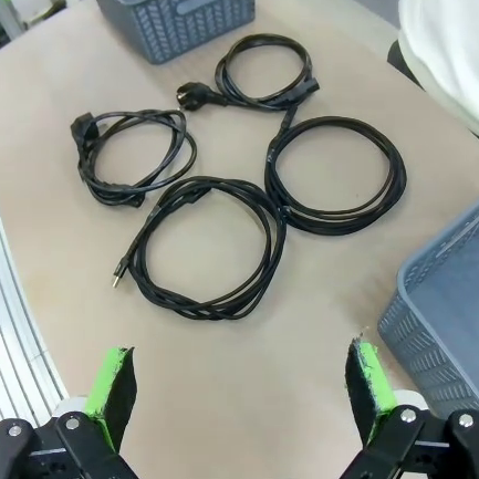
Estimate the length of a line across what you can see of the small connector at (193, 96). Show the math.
Physical span ≈ 6.3 cm
Endpoints: (177, 96), (224, 96)
Span in the image = 224 - 177 = 47 px
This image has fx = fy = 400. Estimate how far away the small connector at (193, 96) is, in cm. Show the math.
Depth = focal length · physical span / span in the image = 400 · 6.3 / 47 = 53.6 cm
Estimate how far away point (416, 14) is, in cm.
44.7
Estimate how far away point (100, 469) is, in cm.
7.9
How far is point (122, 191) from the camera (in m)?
0.460
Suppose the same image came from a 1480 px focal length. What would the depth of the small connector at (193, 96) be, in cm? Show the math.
Depth = focal length · physical span / span in the image = 1480 · 6.3 / 47 = 198.4 cm
